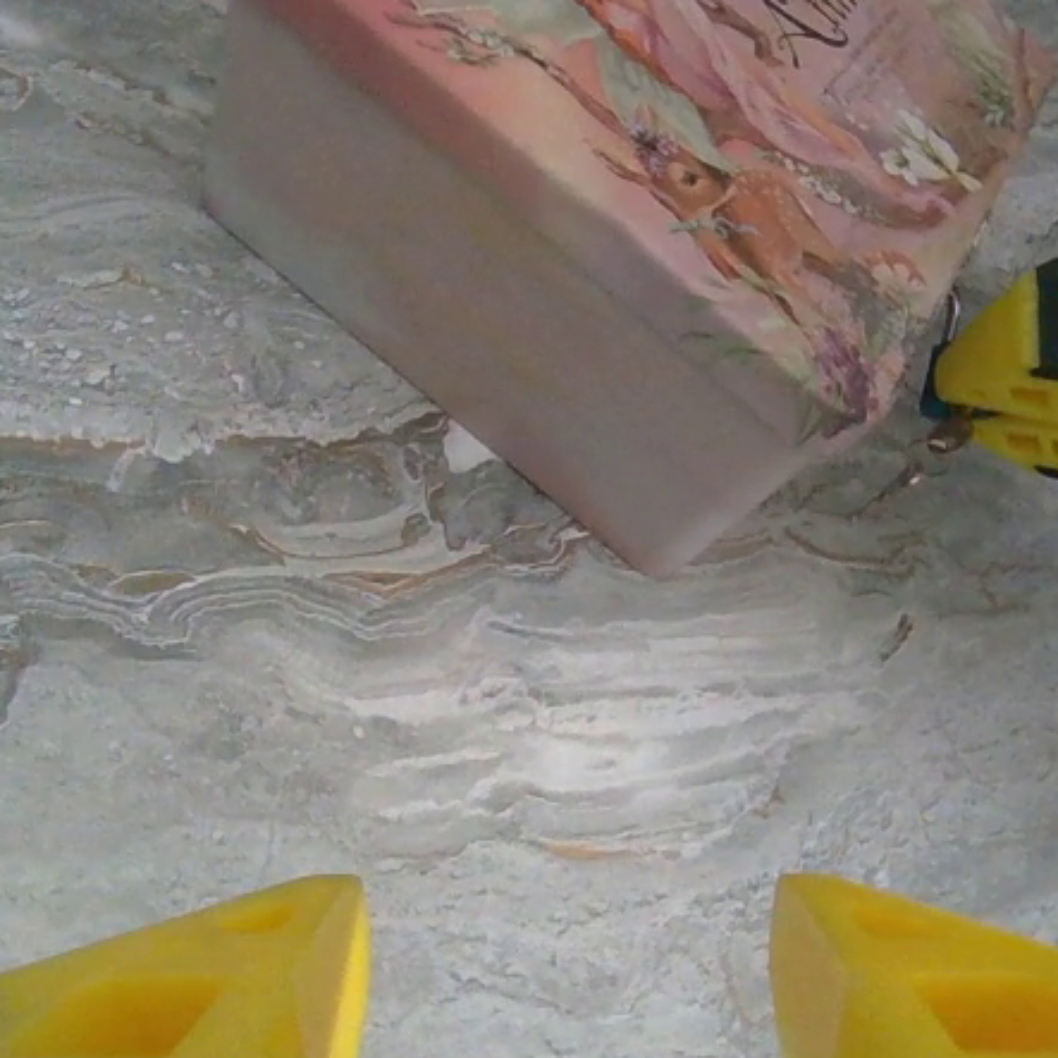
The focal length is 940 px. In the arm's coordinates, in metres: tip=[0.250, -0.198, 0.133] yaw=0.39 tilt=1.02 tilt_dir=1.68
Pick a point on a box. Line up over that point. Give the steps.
Box: pixel (657, 237)
Spot straight below the gripper: (327, 1013)
Offset right in the image ≈ 0.035 m
Offset up in the image ≈ 0.145 m
Image right, in the arm's axes = (cos(yaw), sin(yaw)) = (cos(0.39), sin(0.39)) = (0.925, 0.380)
Image up, in the arm's axes = (-sin(yaw), cos(yaw)) = (-0.380, 0.925)
Move = offset right * image right + offset up * image up = 0.035 * (0.925, 0.380) + 0.145 * (-0.380, 0.925) = (-0.023, 0.147) m
Target = tip + move = (0.250, -0.198) + (-0.023, 0.147) = (0.227, -0.051) m
Length of the move = sqrt((-0.023)^2 + 0.147^2) = 0.149 m
Lined up before moving (within 0.02 m)? 0.149 >= 0.02, so no
